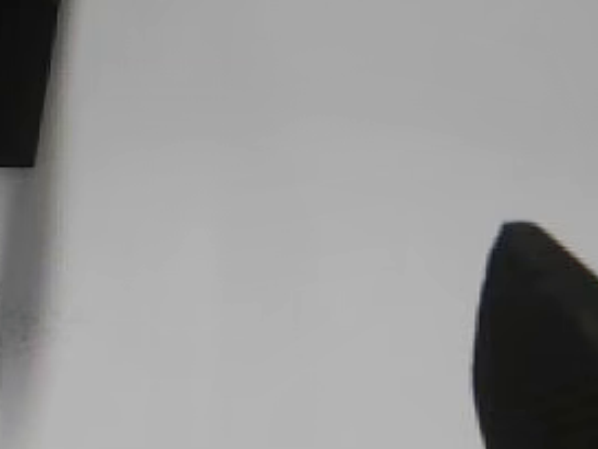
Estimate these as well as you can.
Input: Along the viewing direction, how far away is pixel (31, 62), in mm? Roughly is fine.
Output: Pixel (31, 62) appears at a camera distance of 410 mm.
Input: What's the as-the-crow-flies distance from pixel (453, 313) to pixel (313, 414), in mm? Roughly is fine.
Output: As the crow flies, pixel (453, 313) to pixel (313, 414) is 60 mm.
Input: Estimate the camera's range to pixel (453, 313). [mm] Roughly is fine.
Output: From the viewpoint of this photo, pixel (453, 313) is 373 mm away.
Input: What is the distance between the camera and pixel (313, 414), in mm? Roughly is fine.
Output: Seen from the camera, pixel (313, 414) lies at a depth of 351 mm.
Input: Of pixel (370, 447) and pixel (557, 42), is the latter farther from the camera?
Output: Yep
